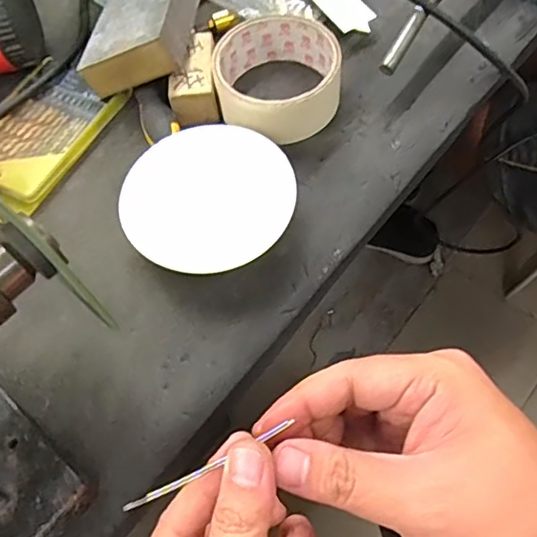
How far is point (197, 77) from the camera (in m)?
0.385
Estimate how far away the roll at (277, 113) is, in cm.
38.7
